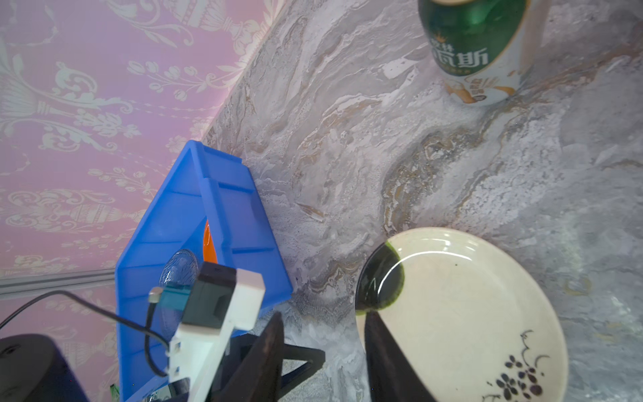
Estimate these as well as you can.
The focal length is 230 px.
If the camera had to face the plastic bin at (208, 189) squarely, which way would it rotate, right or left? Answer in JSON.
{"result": "left"}

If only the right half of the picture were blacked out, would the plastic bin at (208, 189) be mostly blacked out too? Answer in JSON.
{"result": "no"}

